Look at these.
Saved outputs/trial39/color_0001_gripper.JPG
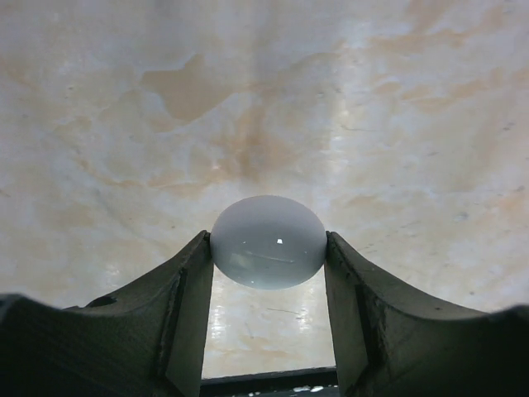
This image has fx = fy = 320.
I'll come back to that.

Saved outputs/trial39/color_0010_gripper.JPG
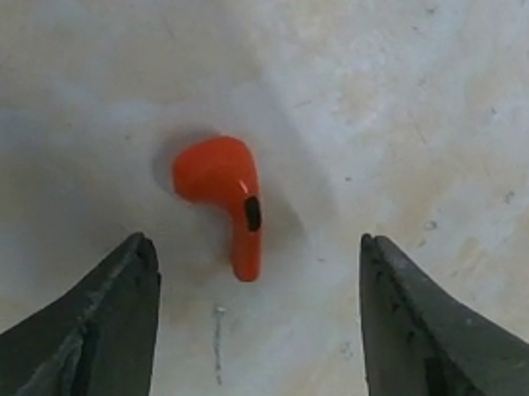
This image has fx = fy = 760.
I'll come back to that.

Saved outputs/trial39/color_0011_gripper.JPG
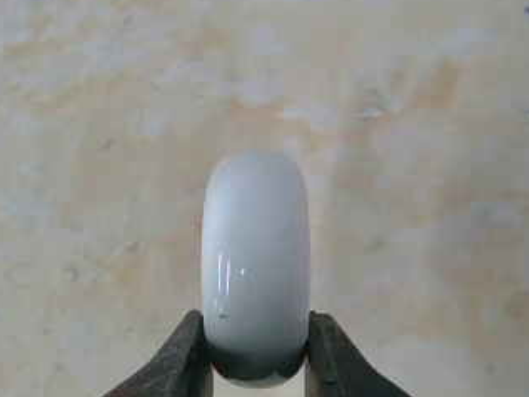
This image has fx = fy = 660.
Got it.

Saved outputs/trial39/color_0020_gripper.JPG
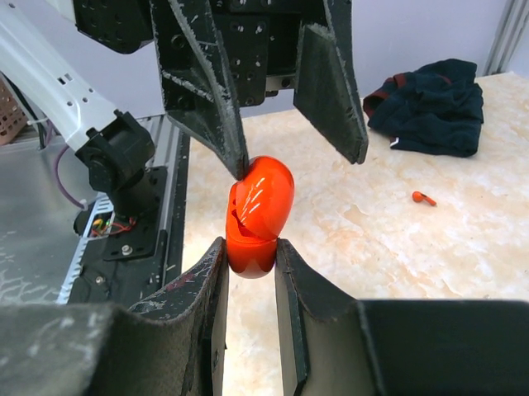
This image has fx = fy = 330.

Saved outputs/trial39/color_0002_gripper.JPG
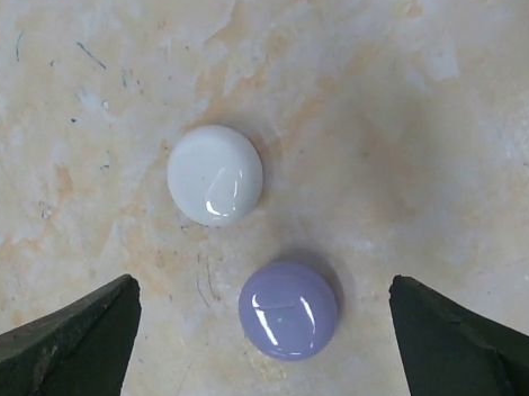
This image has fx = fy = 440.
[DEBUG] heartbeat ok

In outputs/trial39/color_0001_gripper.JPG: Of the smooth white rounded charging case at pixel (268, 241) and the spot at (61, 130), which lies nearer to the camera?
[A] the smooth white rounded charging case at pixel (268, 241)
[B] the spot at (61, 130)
A
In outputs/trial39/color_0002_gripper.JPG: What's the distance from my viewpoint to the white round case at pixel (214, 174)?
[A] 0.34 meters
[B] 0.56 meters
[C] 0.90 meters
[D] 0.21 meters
D
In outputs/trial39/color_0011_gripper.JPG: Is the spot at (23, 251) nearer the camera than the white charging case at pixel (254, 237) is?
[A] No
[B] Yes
A
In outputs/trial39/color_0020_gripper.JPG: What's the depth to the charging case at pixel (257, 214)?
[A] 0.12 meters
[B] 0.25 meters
A
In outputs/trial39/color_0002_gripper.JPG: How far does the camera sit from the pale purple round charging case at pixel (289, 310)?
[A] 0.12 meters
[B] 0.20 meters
B
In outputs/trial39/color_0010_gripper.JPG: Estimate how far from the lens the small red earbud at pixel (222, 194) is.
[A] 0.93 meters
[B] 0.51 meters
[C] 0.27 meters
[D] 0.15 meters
D
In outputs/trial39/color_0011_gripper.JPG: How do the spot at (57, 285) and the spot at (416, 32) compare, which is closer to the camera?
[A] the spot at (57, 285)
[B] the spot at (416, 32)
B
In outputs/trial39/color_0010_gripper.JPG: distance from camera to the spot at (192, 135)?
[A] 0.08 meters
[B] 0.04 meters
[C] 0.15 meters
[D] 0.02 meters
C
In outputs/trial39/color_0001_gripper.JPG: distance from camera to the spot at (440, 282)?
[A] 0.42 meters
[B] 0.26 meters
B
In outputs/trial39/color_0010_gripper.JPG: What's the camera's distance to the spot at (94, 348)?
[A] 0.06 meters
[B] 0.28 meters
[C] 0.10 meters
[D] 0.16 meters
C
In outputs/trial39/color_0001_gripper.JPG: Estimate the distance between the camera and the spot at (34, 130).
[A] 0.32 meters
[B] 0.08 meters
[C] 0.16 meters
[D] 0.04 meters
C
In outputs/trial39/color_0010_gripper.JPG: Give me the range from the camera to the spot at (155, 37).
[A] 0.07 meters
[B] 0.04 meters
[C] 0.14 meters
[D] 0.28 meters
C
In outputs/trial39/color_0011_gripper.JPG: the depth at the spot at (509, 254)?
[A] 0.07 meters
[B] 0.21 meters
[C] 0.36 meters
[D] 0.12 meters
B
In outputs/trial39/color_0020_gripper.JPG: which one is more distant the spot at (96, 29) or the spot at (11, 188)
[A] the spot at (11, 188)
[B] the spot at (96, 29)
A
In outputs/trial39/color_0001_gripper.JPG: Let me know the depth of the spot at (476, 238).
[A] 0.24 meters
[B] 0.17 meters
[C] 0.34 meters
A
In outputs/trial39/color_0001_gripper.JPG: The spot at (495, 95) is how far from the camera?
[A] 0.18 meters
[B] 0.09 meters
A
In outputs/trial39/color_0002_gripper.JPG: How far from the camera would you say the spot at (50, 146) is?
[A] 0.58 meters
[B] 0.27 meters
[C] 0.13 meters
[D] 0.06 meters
B
